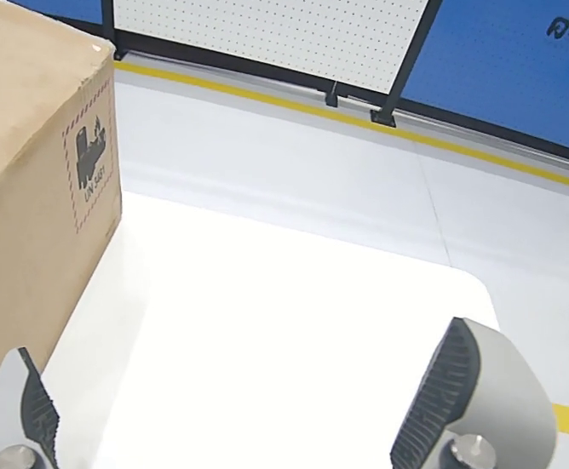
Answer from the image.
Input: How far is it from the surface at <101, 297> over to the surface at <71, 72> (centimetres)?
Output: 17.9 cm
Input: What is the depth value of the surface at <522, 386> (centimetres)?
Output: Estimated at 8.4 cm.
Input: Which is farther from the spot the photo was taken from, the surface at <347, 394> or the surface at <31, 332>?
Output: It would be the surface at <347, 394>.
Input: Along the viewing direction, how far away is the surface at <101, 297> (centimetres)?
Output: Its depth is about 35.0 cm.
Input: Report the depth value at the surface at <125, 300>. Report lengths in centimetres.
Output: Its depth is about 35.4 cm.
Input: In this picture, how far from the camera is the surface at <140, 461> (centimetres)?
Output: That's 25.9 cm.
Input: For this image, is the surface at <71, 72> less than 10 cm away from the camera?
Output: No.
